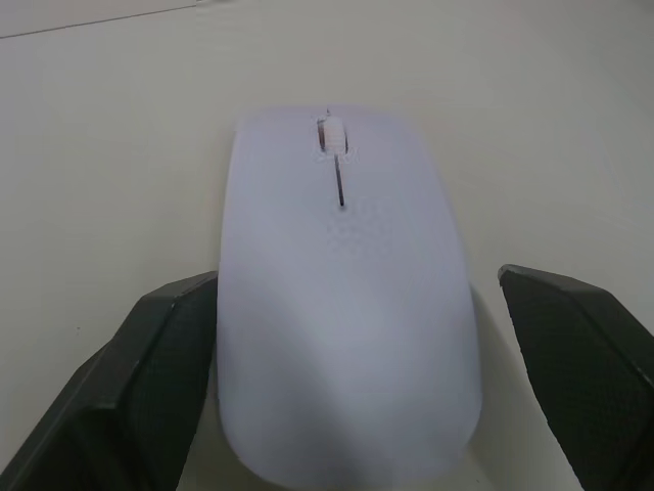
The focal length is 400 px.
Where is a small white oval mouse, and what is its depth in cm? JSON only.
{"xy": [351, 383], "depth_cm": 7.5}
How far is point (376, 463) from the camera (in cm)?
7.3
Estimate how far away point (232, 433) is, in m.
0.079
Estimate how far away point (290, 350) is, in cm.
7.9
